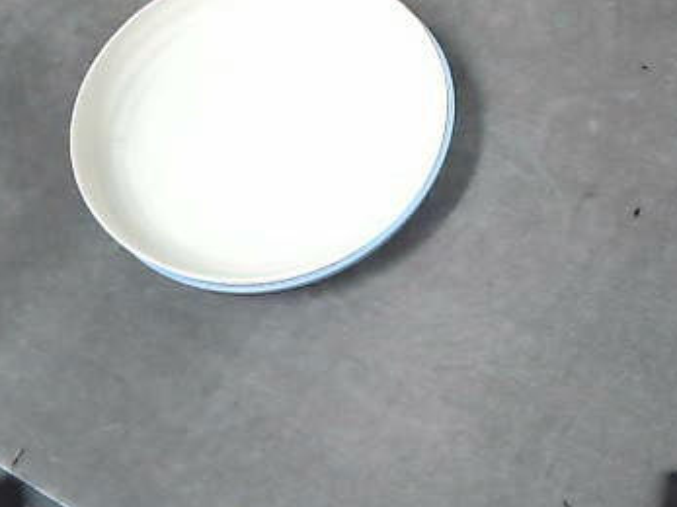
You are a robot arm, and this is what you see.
(1) What's the distance to the blue plate located at column 418, row 192 from the camera position? No need to be exact.
Solution: Approximately 44 centimetres
(2) Distance of the spot at column 157, row 43 from the lens? No need to be exact.
Solution: Approximately 53 centimetres
(3) What's the as-the-crow-flies distance from the blue plate located at column 418, row 192 to the white plate located at column 260, row 119? No need to be exact.
Solution: Approximately 11 centimetres
